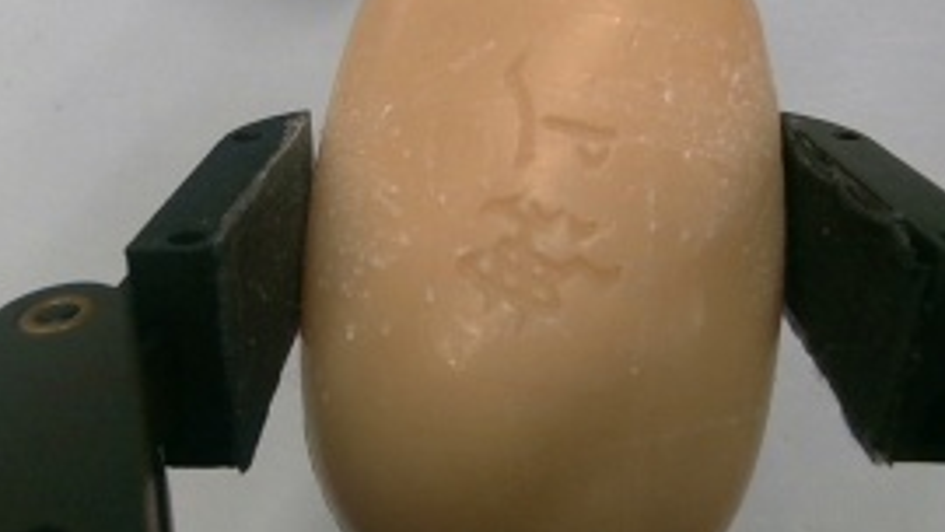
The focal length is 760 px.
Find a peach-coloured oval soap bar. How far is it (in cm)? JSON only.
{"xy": [544, 264], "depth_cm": 7.9}
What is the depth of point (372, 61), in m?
0.10
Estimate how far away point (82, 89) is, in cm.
20.3
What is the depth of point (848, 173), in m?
0.09
